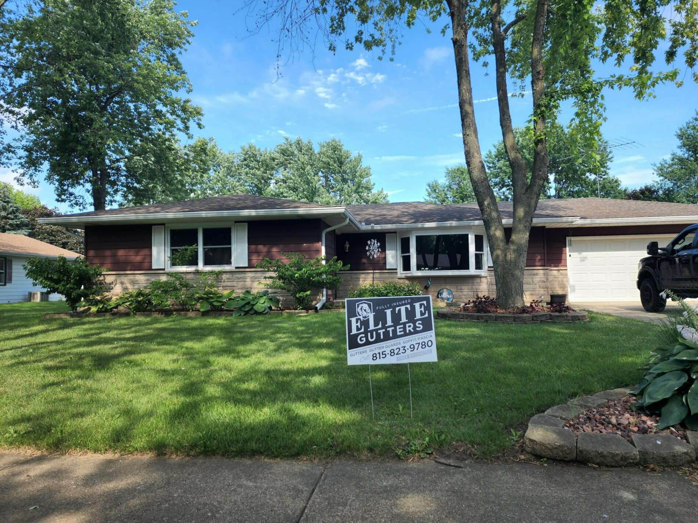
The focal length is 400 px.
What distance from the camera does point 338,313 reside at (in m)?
10.2

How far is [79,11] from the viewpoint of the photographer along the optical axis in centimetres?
1523

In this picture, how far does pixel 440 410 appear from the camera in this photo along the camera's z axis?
11.1ft

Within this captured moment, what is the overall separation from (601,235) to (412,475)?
13.8 metres

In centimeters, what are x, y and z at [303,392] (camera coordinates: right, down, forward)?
(-44, 128, 388)

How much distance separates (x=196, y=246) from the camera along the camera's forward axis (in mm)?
11641

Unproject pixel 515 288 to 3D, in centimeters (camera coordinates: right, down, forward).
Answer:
(358, 58, 857)

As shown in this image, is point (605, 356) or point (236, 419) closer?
point (236, 419)

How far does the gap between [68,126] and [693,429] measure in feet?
73.4

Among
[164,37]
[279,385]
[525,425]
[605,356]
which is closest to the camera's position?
[525,425]

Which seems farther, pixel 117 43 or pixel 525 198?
pixel 117 43

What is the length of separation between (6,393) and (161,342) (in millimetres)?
2695

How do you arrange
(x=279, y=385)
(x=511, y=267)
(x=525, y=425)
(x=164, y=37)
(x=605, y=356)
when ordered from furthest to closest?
(x=164, y=37) → (x=511, y=267) → (x=605, y=356) → (x=279, y=385) → (x=525, y=425)

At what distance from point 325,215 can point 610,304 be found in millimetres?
9084

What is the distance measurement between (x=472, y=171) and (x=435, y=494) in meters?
7.74

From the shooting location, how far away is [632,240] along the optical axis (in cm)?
1341

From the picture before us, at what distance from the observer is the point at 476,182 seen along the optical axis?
349 inches

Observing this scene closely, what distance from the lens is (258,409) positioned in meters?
3.45

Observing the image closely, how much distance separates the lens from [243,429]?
9.97 feet

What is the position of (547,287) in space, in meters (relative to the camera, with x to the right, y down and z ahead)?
(6.59, 0.88, 13.28)

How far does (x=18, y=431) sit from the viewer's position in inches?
124

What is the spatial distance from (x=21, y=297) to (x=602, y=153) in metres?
35.3

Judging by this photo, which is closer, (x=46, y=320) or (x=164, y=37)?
(x=46, y=320)
